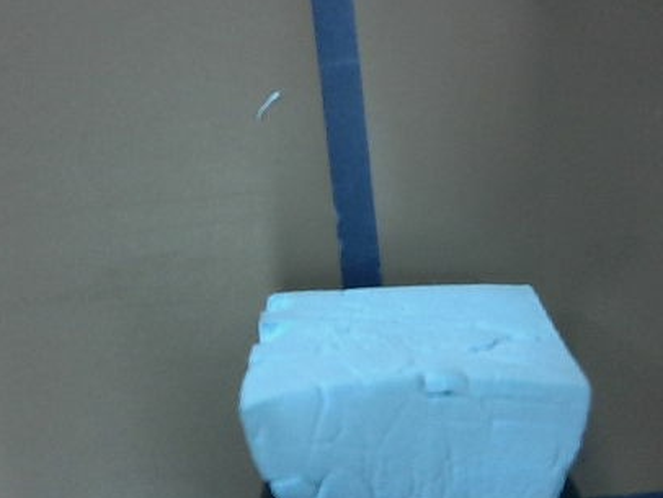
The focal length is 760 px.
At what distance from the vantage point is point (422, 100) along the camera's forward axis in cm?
18.1

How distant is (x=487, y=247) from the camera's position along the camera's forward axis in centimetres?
18.7

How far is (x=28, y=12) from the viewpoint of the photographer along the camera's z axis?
182mm

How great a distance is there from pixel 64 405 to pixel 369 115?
0.358 ft

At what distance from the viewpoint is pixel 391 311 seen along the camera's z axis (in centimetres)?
15.6

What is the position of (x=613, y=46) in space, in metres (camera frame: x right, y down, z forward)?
(0.067, -0.048, 0.176)

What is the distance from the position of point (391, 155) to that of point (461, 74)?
2.6cm

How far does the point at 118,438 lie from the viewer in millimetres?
202

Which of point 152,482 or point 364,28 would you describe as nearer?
point 364,28

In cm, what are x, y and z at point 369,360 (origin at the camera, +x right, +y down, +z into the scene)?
(0.7, 2.0, 13.5)

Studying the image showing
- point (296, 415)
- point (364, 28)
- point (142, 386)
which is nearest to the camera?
point (296, 415)

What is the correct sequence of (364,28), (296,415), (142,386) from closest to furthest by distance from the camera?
(296,415) < (364,28) < (142,386)

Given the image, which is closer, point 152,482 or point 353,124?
point 353,124

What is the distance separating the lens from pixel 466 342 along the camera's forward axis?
0.14m

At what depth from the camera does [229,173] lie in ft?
0.61

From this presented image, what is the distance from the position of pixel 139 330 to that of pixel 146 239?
24mm

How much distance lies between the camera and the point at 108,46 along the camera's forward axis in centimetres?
18.2

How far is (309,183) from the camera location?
186 mm

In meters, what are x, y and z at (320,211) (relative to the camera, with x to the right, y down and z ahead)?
(-0.003, -0.009, 0.187)

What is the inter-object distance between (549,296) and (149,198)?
0.337 feet

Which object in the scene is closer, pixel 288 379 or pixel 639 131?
pixel 288 379

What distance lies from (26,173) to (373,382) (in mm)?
111

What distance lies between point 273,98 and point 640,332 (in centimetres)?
10.9
